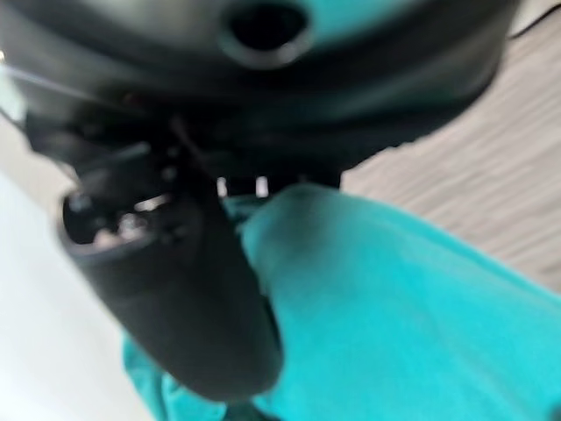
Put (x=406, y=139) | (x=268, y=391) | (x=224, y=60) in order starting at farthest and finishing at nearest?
1. (x=268, y=391)
2. (x=406, y=139)
3. (x=224, y=60)

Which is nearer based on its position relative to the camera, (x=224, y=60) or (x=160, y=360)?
(x=224, y=60)

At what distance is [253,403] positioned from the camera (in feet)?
0.34

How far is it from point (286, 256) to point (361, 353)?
49 millimetres

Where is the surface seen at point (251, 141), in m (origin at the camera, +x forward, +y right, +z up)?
(0.062, -0.007, 0.018)

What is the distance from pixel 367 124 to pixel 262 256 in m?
0.06

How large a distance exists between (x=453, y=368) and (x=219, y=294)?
100 mm

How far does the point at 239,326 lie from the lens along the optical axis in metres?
0.08

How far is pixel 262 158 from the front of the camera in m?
0.07

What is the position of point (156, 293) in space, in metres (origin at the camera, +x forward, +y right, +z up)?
(0.067, -0.031, -0.019)

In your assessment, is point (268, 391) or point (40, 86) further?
point (268, 391)

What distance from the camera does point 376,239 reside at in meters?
0.11

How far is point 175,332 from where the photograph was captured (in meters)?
0.07

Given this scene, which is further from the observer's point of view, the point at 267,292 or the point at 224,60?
the point at 267,292

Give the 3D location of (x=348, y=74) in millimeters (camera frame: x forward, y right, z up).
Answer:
(49, 13, 27)

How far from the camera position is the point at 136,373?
0.13 metres

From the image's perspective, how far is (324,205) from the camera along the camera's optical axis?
106 mm

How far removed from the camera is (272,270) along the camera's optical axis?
10.0cm

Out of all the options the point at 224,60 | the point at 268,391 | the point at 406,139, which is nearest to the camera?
the point at 224,60

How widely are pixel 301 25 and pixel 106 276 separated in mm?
66

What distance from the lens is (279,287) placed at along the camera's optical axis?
3.92 inches

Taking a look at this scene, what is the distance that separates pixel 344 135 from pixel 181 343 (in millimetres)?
71

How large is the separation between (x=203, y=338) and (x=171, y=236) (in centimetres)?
3.3
